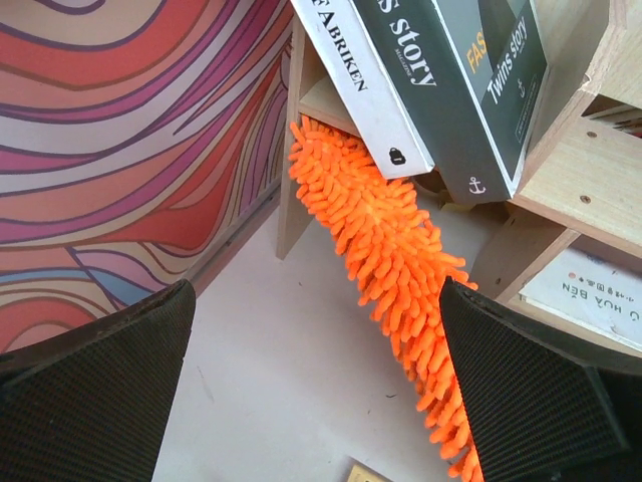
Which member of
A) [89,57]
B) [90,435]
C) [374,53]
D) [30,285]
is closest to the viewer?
[90,435]

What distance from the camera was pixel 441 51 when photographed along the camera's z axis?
0.21 m

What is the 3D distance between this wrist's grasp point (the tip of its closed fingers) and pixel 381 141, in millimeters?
149

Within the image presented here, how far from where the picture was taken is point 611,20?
235mm

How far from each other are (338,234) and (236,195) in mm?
306

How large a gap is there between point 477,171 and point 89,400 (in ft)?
0.79

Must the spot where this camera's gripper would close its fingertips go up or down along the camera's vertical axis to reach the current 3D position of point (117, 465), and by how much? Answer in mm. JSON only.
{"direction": "down", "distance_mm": 36}

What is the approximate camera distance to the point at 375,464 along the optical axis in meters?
0.40

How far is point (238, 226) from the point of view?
62.4cm

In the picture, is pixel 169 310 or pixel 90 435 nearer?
pixel 90 435

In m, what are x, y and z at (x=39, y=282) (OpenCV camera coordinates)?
(-0.247, 0.037, 0.342)

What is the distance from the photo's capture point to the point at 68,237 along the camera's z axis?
0.35 metres

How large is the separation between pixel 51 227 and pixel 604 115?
1.669 feet

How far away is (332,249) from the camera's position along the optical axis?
1.821 ft

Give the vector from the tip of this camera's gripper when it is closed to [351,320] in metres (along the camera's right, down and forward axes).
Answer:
(0.040, 0.082, 0.345)

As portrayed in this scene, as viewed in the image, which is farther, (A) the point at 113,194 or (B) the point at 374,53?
(A) the point at 113,194

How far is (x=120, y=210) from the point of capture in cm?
39.0

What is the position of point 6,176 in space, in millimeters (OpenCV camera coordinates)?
(-221, -45, 274)

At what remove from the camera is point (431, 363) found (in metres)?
0.26

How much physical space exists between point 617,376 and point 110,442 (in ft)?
0.34

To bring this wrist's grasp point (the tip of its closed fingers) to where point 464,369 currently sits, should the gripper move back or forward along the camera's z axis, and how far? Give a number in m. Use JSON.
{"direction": "back", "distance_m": 0.026}

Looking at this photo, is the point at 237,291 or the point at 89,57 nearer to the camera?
the point at 89,57

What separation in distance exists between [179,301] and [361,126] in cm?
18.1

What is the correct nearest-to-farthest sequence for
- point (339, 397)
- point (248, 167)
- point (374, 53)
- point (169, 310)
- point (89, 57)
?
1. point (169, 310)
2. point (374, 53)
3. point (89, 57)
4. point (339, 397)
5. point (248, 167)

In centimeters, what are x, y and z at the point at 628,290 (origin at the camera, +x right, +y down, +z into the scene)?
(31.4, 5.1, 39.8)

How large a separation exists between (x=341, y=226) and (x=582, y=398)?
10.10 inches

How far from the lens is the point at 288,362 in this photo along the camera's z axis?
0.45 metres
